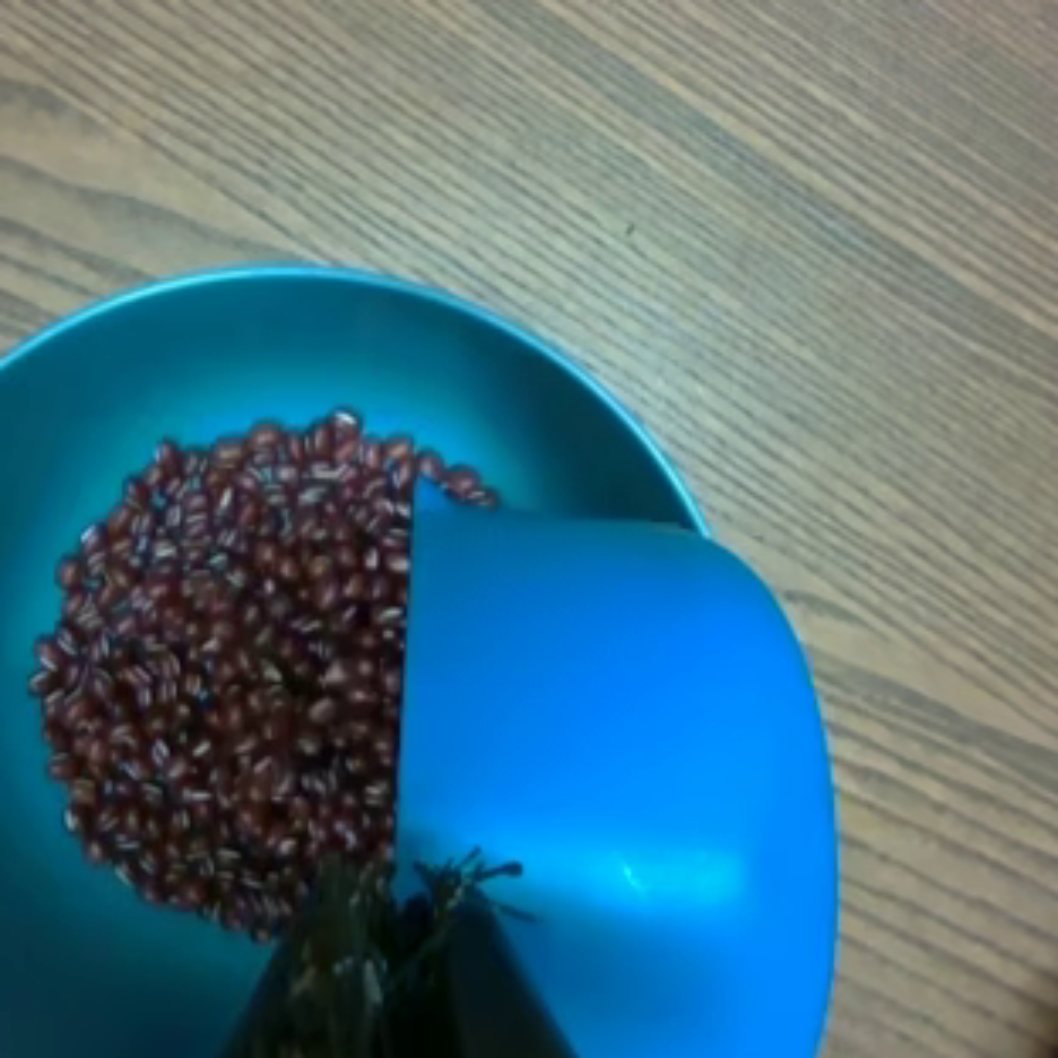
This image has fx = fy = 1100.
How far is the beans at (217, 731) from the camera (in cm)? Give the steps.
Real span ≈ 11.3 cm
Endpoints: (166, 905), (306, 430)
Span in the image = √((306 − 166)² + (905 − 430)²) = 495 px
Depth = focal length × real span / span in the image = 1100 × 11.3 / 495 = 25.1 cm
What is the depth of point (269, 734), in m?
0.25
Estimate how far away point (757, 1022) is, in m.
0.11
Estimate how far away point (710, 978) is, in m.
0.10
